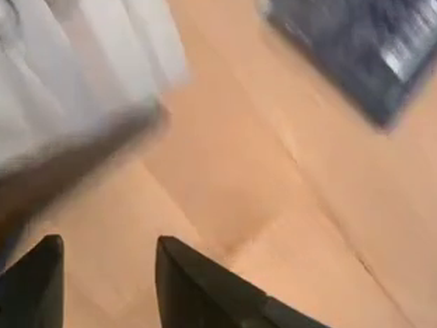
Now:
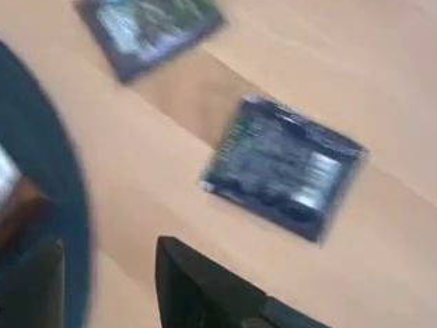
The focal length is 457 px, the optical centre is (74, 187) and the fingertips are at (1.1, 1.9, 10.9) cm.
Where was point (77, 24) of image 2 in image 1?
out of view
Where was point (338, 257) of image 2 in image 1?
[406, 151]
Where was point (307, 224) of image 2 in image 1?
[382, 99]
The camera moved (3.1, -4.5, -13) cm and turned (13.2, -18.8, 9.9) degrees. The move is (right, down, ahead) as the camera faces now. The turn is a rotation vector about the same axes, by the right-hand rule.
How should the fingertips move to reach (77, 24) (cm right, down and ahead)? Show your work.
Same point in image 1: out of view, so can't triangulate
Depth by eye ≈ 30.4 cm
Right of the camera = (x - centre x) × depth / focal length = (77 - 74) × 30.4 / 457 = 0.2 cm
Down from the camera = (y - centre y) × depth / focal length = (24 - 187) × 30.4 / 457 = -10.8 cm
From the fingertips = (right, down, depth) - fingertips = (0.2, -10.8, 30.4) - (1.1, 1.9, 10.9) = (-0.9, -12.7, 19.5) cm
If I closed now, would that point be between the fingertips? no
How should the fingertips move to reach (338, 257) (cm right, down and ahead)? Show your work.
Same point in image 1: (406, 151)
Lens distortion: small
Corrected for the turn = (406, 151) rotated by (-13.2, 18.8, -9.9) degrees = (708, 169)
Disparity in x = 708 - 338 = 370 px
Pixels from centre = 708 - 74 = 634 px
Depth = (focal length × move right - pixels from centre × move ahead) / disparity = (457 × 3.1 - 634 × (-13)) / 370 = (1416.7 - (-8242)) / 370 = 9658.7 / 370 = 26.1 cm
Right of the camera = (x - centre x) × depth / focal length = (338 - 74) × 26.1 / 457 = 15.1 cm
Down from the camera = (y - centre y) × depth / focal length = (257 - 187) × 26.1 / 457 = 4.0 cm
From the fingertips = (right, down, depth) - fingertips = (15.1, 4.0, 26.1) - (1.1, 1.9, 10.9) = (14.0, 2.1, 15.2) cm
If I closed now, would that point be between the fingertips? no
